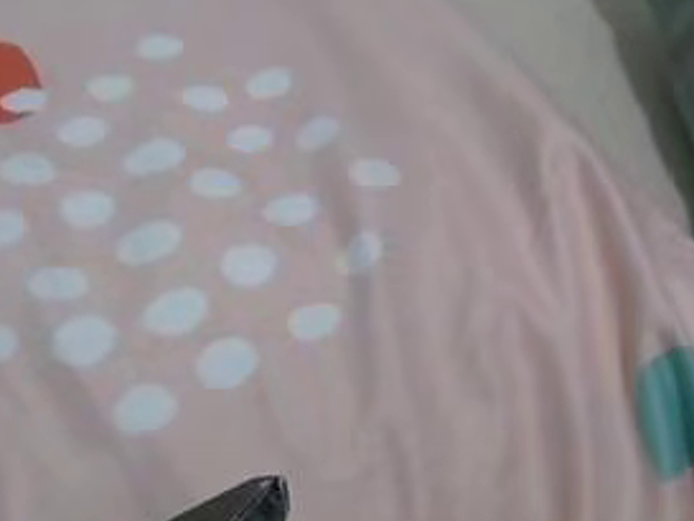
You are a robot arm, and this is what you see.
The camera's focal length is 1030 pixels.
Camera distance of pixel (16, 484)?
A. 14 centimetres B. 25 centimetres
Answer:
B
nearer the camera? pixel (44, 308) or pixel (293, 120)
A. pixel (44, 308) B. pixel (293, 120)
Answer:
A
Pixel (463, 176) and pixel (16, 484): distance?
A. 31 centimetres B. 14 centimetres C. 7 centimetres D. 3 centimetres
Answer:
B
What's the camera's distance to pixel (463, 176)?
A. 76 centimetres B. 48 centimetres C. 30 centimetres
Answer:
C
Between pixel (138, 377) and pixel (502, 179), which is at greater depth?
A. pixel (138, 377) B. pixel (502, 179)
Answer:
B
